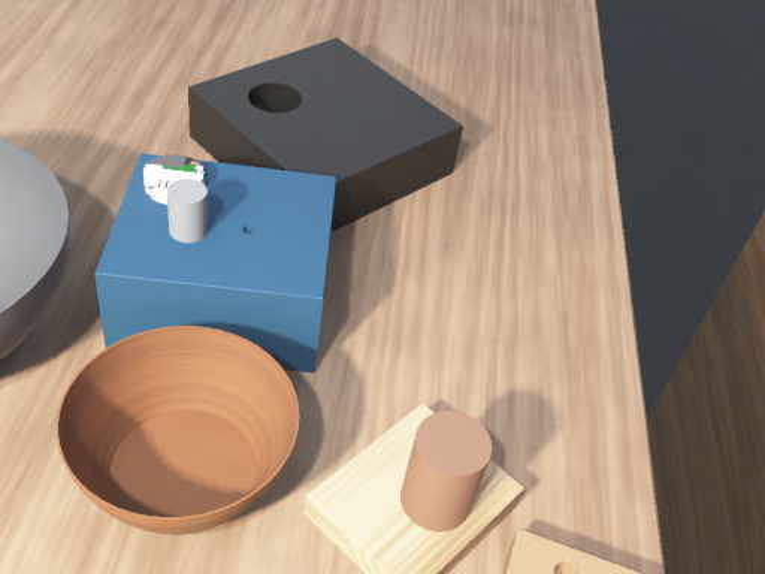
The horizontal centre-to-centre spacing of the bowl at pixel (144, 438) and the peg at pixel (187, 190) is 110 millimetres.
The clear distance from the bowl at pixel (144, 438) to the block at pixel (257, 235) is 18 millimetres.
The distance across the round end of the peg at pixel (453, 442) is 33 millimetres.
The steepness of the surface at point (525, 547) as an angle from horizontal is 0°.
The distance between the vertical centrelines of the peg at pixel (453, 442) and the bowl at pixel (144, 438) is 119 millimetres.
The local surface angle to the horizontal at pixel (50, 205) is 76°.
